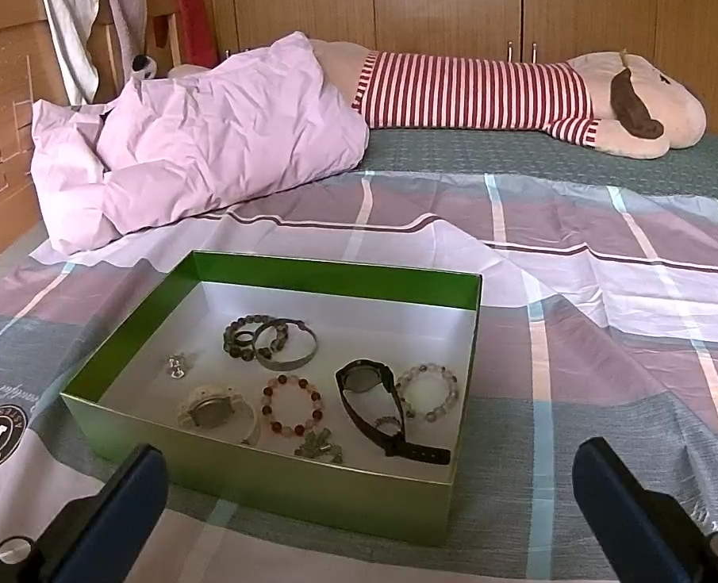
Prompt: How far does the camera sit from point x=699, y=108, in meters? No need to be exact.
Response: 0.88 meters

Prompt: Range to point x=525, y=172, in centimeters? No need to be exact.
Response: 80 centimeters

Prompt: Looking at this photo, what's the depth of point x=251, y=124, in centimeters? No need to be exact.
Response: 71 centimeters

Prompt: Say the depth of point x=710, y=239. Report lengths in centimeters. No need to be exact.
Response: 56 centimeters

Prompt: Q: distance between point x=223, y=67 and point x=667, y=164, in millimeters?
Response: 887 millimeters

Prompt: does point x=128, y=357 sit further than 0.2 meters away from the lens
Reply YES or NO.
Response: YES

